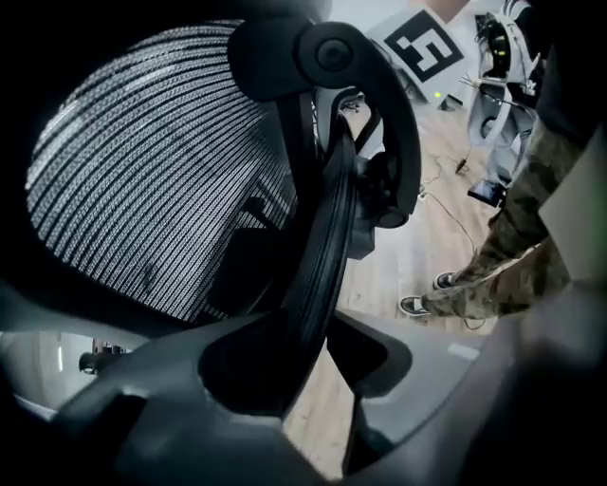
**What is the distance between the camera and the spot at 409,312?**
67.8 cm

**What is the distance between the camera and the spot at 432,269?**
72.8 cm

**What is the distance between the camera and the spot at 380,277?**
84.8 cm

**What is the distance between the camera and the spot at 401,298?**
73.8 cm

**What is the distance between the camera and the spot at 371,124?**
13.0 cm

